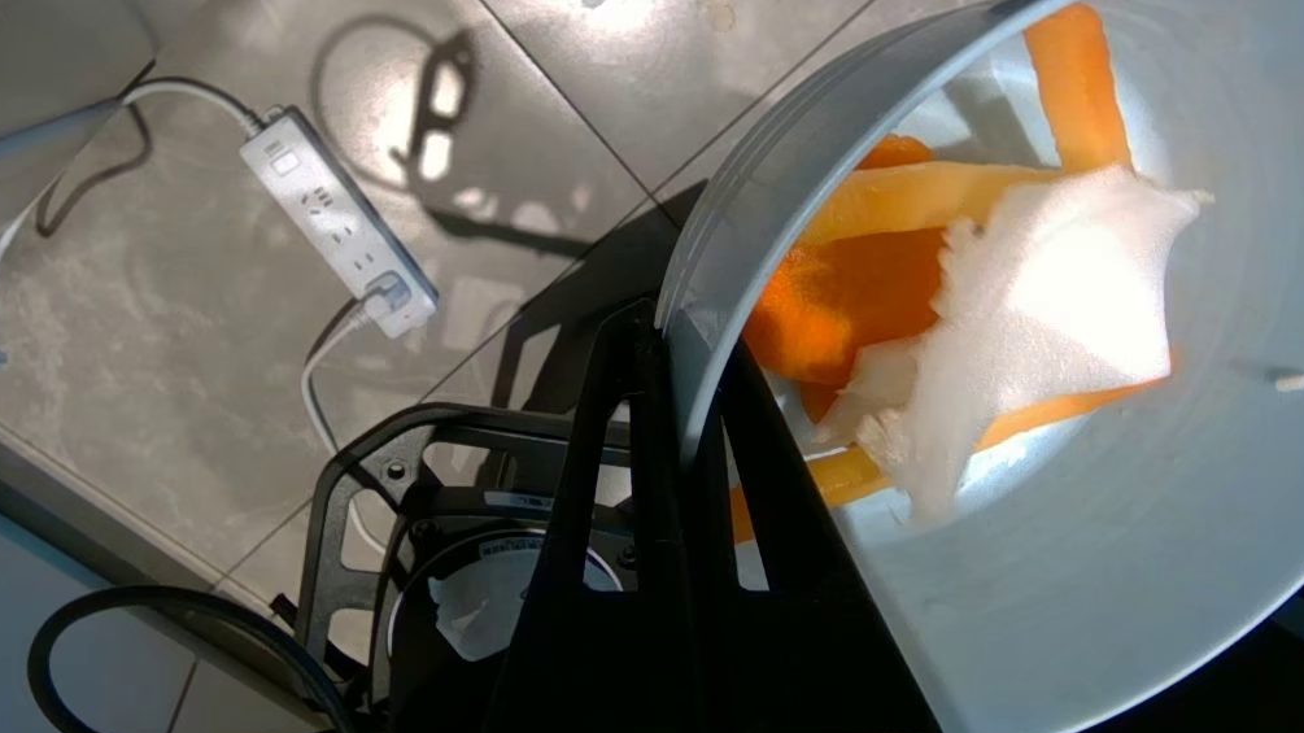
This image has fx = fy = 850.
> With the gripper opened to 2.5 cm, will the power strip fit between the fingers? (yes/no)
no
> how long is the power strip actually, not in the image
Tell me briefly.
About 21.0 cm, I think.
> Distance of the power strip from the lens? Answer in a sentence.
It's about 71.1 cm away.
